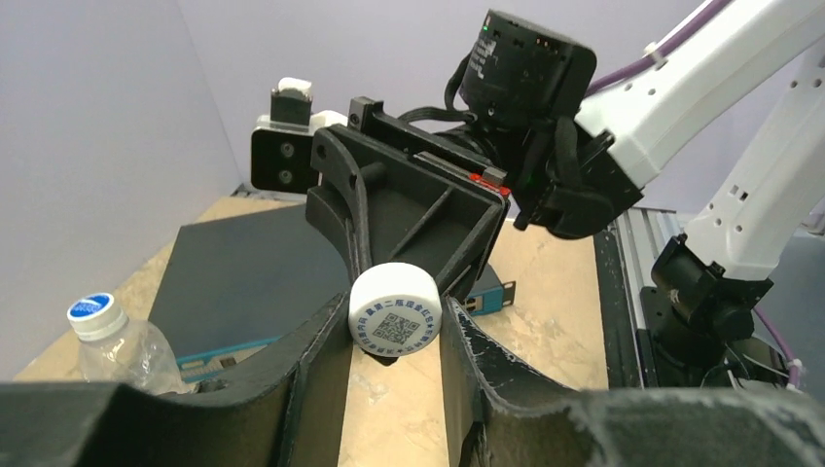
**If a bug swapped left and right in a detector, which object would it wrongly call the left one, the bottle @ <125, 355> or the white round plastic cap @ <393, 296>?**
the white round plastic cap

**If this photo were cut into a left photo and a right photo, which one, right or left, would the bottle @ <125, 355> mostly fit into?**
left

**Would the lens need a longer focus distance for the bottle @ <125, 355> than for the white round plastic cap @ <393, 296>?**
yes

